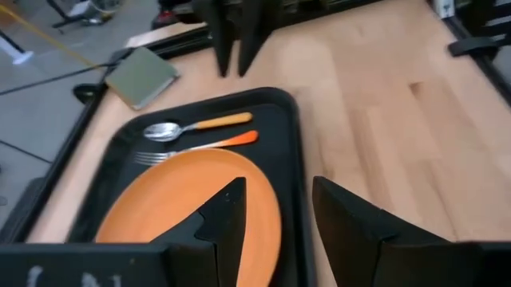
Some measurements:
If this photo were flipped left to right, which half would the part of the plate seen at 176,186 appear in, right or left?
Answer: right
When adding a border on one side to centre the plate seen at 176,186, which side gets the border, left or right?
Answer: left
